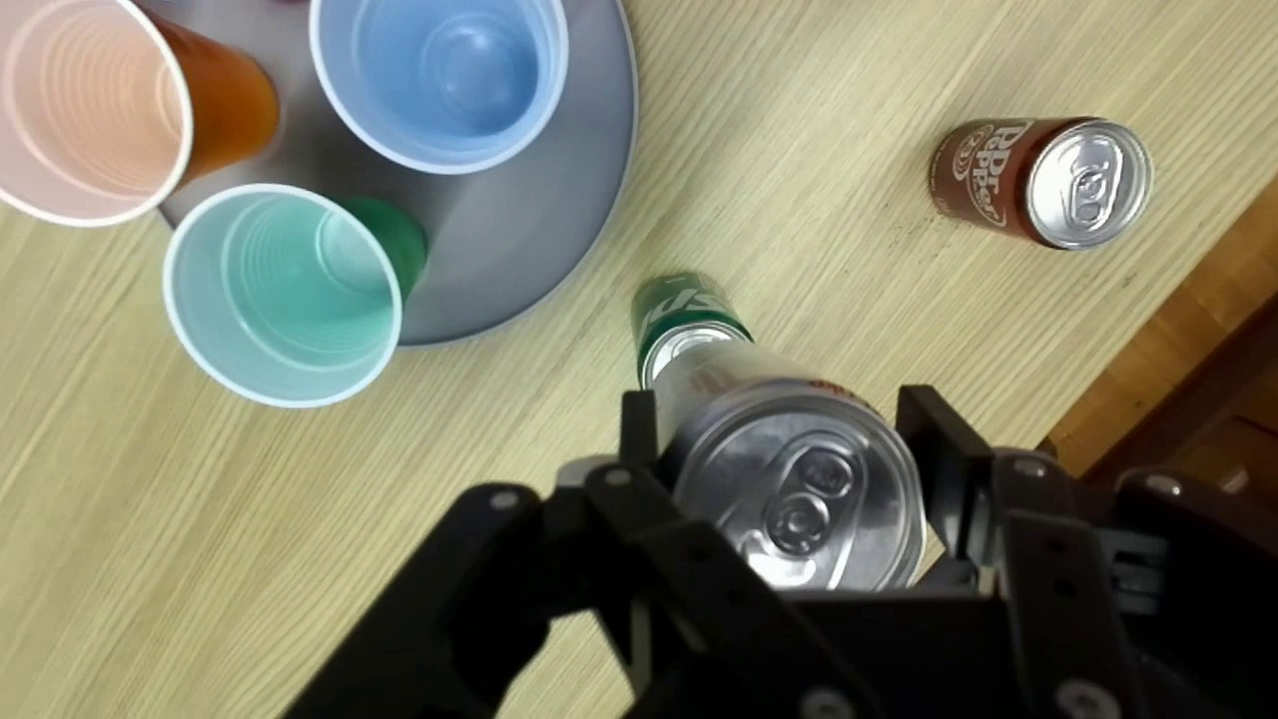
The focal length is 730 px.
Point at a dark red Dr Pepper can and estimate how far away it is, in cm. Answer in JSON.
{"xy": [1044, 181], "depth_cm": 31.1}
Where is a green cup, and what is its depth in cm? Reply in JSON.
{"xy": [295, 263], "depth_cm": 35.5}
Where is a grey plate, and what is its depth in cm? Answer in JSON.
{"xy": [512, 218], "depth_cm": 40.6}
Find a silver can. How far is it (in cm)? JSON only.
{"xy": [792, 460], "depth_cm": 14.7}
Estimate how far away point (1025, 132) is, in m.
0.329
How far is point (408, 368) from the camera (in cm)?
43.4
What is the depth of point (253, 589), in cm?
47.4
